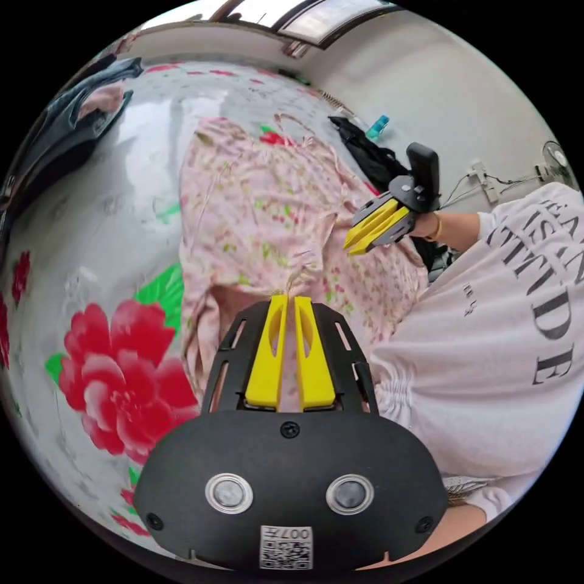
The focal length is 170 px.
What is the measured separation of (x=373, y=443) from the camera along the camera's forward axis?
0.040 m

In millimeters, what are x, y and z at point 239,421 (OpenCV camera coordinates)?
(-18, 42, 47)

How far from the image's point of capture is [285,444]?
1.63 inches

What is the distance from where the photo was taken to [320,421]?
0.157 feet

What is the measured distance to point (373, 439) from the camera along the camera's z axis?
0.135 ft

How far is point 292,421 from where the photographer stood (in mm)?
48

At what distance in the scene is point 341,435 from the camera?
44 millimetres

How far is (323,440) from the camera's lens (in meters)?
0.043

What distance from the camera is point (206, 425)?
0.044m

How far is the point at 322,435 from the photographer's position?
4.4 centimetres
